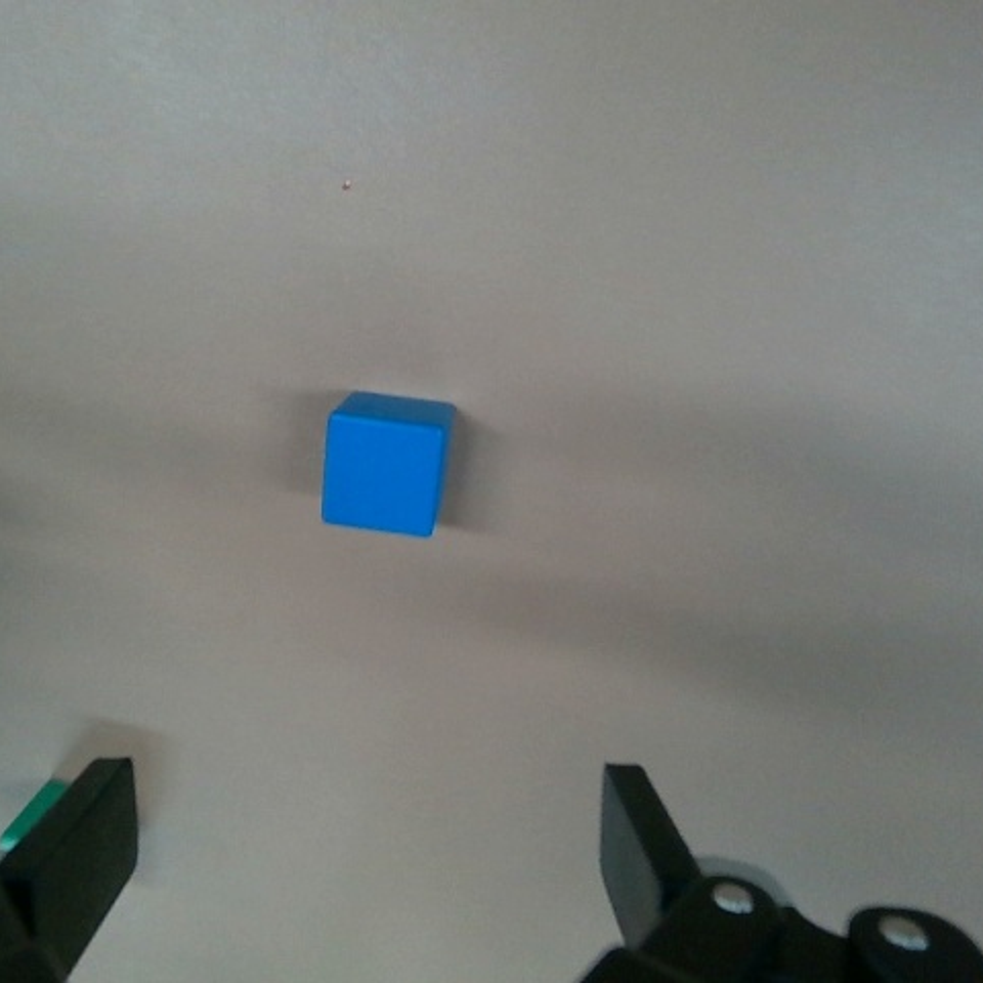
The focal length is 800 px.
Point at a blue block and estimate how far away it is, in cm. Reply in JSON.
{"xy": [386, 451], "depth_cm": 33.0}
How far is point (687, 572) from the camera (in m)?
0.385
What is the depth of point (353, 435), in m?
0.329
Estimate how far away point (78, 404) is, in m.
0.392
